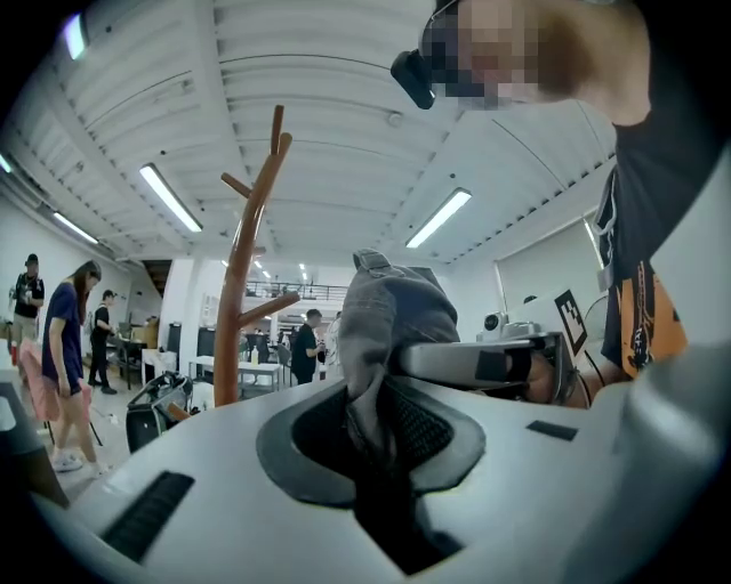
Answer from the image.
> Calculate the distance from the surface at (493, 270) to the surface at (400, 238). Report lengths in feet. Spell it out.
six feet
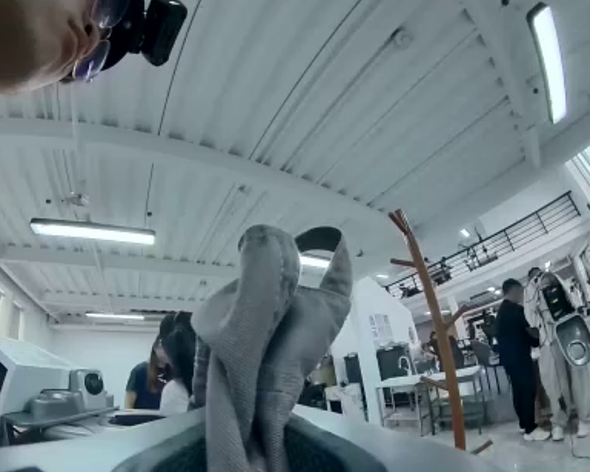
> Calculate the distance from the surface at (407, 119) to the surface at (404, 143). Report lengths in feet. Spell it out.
one foot
